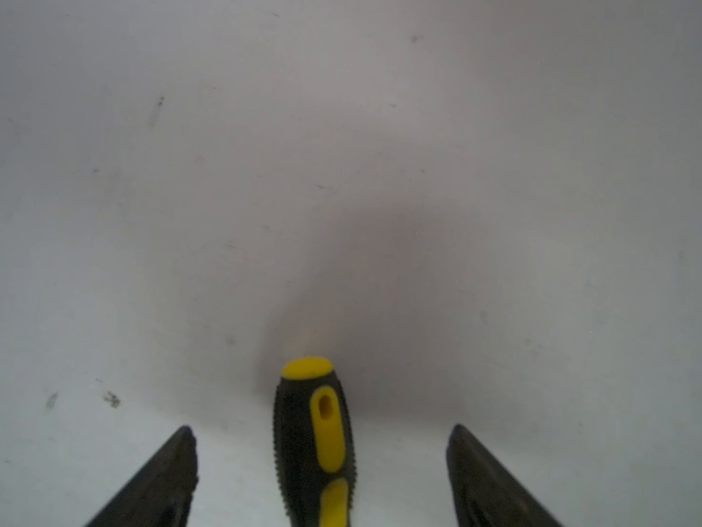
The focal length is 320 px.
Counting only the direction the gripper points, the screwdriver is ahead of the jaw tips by 0.6 cm.
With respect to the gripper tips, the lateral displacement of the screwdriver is 0.1 cm to the left.
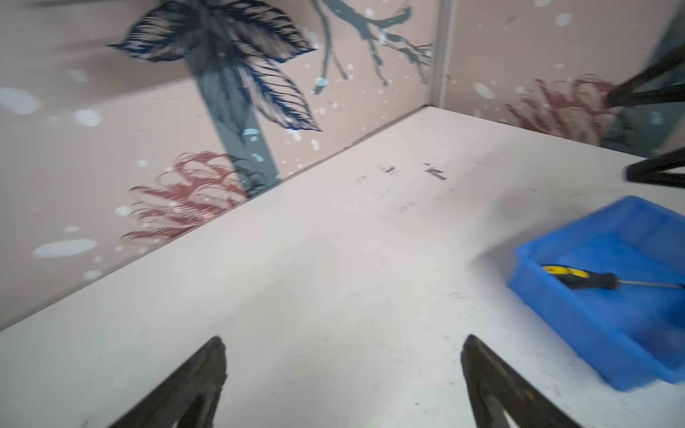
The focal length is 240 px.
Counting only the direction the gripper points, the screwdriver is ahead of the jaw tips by 14.6 cm.
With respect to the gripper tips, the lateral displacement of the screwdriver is 27.5 cm to the right.
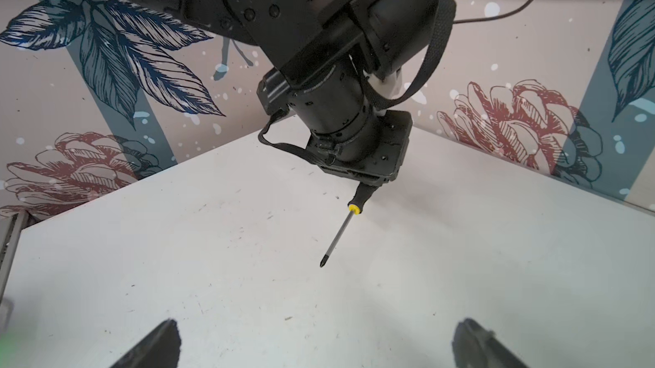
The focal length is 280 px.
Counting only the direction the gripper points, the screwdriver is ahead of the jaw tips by 20.6 cm.
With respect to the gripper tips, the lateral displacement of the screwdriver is 4.7 cm to the right.
